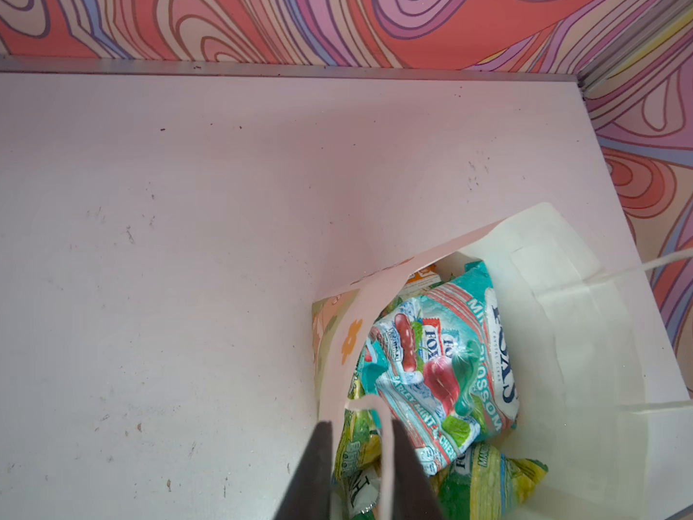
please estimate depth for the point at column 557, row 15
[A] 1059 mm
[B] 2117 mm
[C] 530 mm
[C] 530 mm
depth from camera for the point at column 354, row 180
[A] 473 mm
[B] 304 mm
[A] 473 mm
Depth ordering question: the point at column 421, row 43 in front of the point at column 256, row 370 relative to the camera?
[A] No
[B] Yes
[A] No
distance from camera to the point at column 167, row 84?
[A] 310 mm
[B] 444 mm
[B] 444 mm
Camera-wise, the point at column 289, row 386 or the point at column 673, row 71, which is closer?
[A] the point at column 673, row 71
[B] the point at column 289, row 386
[B] the point at column 289, row 386
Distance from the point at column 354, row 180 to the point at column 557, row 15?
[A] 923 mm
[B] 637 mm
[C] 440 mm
[C] 440 mm
